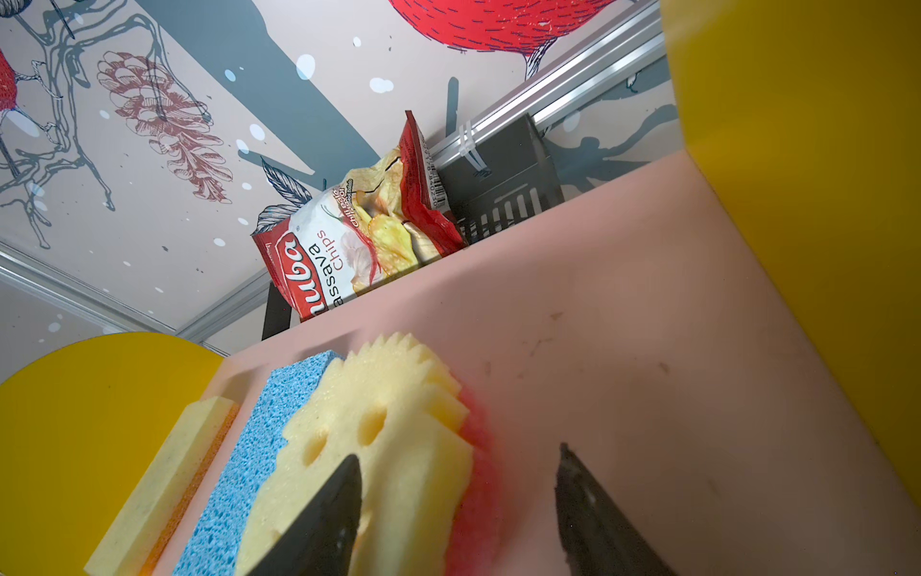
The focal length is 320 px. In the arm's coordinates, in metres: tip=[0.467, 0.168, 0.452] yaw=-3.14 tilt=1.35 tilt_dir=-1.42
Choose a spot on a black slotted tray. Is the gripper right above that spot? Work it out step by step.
Black slotted tray: pixel (502, 199)
Where the gripper would land: (510, 502)
Error right in the picture ≈ 0.005 m (measured parallel to the ground, though from here the point appears left of the landing spot)
Error up in the picture ≈ 0.262 m
Picture right, in the arm's axes = (cos(yaw), sin(yaw)) = (cos(-3.14), sin(-3.14)) = (-1.000, -0.002)
Picture up, in the arm's axes = (-sin(yaw), cos(yaw)) = (0.002, -1.000)
Move = error right × picture right + error up × picture up = 0.005 × (-1.000, -0.002) + 0.262 × (0.002, -1.000) = (-0.004, -0.262) m
New position = tip + move = (0.467, 0.168) + (-0.004, -0.262) = (0.463, -0.094) m
Distance to move = √((-0.004)² + (-0.262)²) = 0.262 m
Lined up (within 0.02 m)? 0.262 ≥ 0.02, so no
